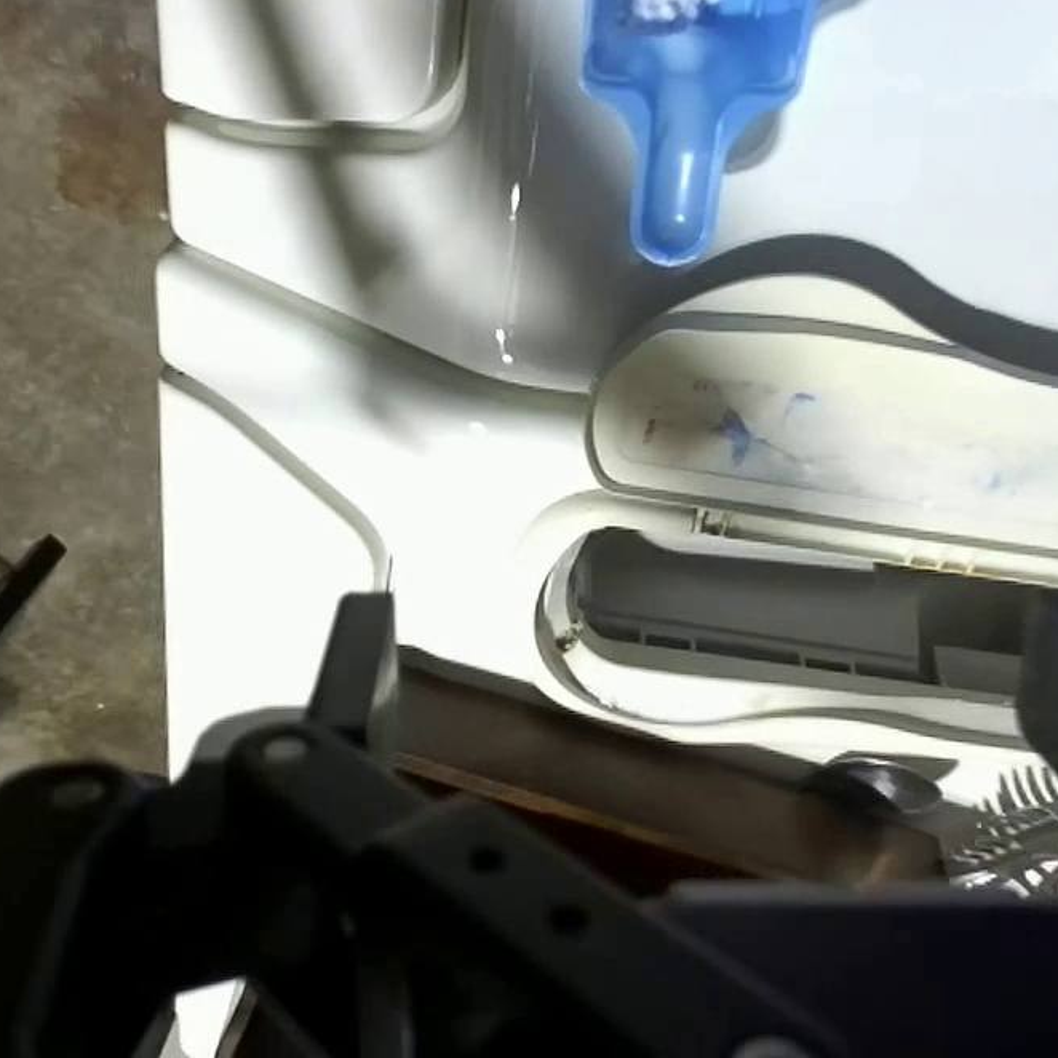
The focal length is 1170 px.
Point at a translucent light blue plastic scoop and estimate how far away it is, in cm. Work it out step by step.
Position in the image: (691, 61)
Edge pixels: (581, 73), (796, 90)
Size in the image = sqrt((796 - 581)^2 + (90 - 73)^2) = 216 px
Physical size ≈ 6.0 cm
Depth = focal length * physical size / size in the image = 1170 * 6.0 / 216 = 32.5 cm
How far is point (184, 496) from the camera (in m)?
0.579
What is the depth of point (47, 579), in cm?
174.6
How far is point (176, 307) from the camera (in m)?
0.517
